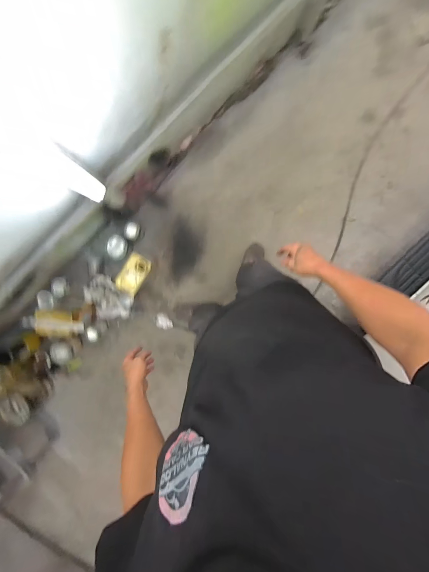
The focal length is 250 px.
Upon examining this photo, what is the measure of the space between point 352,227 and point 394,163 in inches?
15.41

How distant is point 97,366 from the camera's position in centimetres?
147.4

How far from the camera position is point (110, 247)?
1.192 m

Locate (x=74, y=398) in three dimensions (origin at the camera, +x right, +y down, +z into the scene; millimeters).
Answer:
(-809, 647, 1442)

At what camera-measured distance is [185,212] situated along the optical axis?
129.0 cm

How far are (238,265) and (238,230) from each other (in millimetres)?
186

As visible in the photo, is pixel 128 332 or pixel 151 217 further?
pixel 128 332

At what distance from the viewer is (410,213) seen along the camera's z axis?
1.318 m

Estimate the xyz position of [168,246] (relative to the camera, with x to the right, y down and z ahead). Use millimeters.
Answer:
(-243, -208, 1320)

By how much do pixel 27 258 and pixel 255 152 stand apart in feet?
3.615

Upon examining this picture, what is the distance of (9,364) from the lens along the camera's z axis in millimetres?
1161

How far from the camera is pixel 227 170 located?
1.256 metres

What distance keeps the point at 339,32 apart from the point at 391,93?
0.393 m

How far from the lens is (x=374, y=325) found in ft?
1.348

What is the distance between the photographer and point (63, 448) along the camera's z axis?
147.2 centimetres

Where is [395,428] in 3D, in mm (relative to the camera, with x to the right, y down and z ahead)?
(154, 121, 213)

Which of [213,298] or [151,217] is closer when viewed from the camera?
[151,217]

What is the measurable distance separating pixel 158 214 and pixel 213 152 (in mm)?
409

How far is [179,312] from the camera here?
1.346 metres

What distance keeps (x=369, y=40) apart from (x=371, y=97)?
23.3 cm
